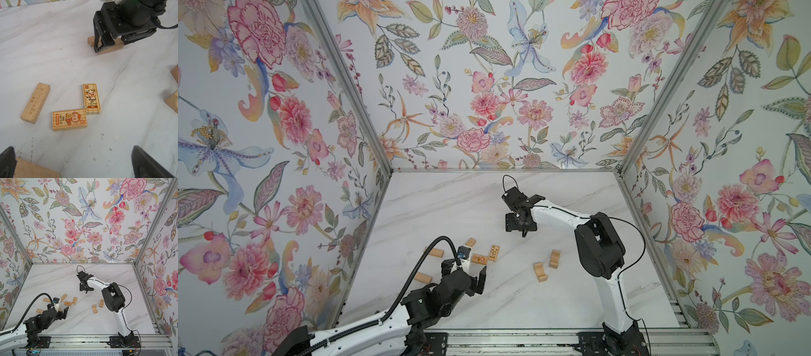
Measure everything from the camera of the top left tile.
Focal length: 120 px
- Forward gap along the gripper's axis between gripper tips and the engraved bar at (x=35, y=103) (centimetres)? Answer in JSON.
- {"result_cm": 12.6}
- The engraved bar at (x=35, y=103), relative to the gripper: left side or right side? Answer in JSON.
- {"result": "left"}
